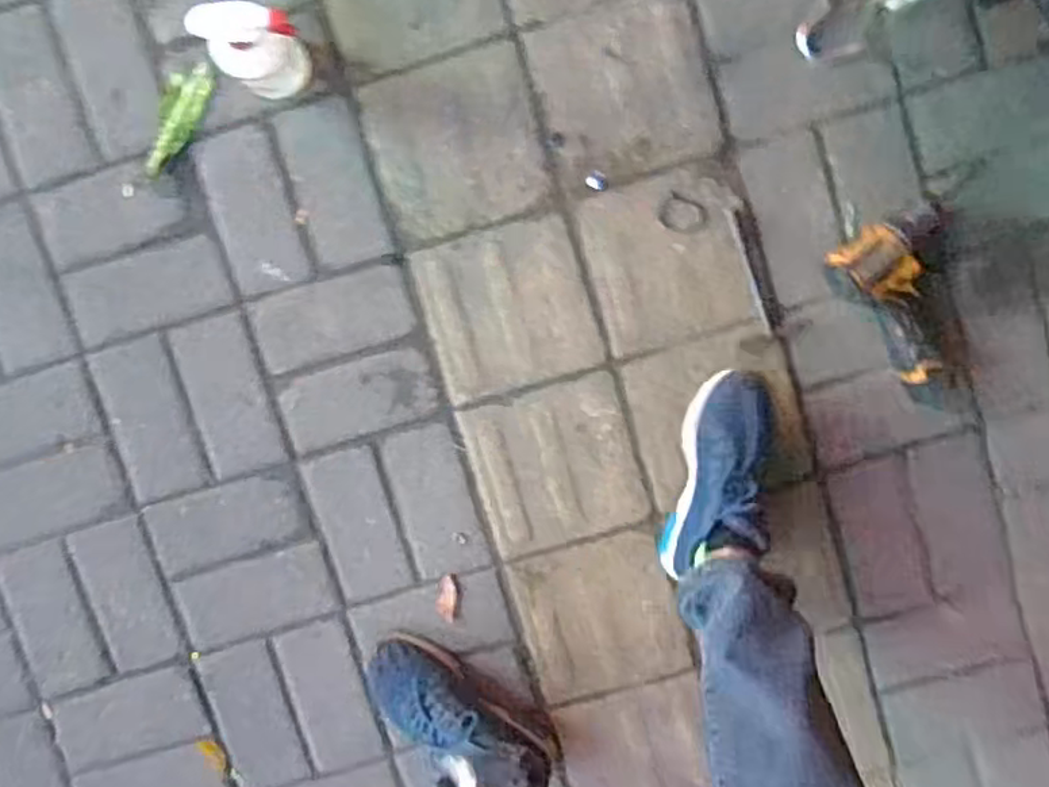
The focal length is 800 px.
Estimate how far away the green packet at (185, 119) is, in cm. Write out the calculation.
Edges: (196, 63), (162, 175)
Physical span ≈ 13.4 cm
Apparent span = √((196 − 162)² + (175 − 63)²) = 117 px
Depth = focal length × physical span / apparent span = 800 × 13.4 / 117 = 91.6 cm
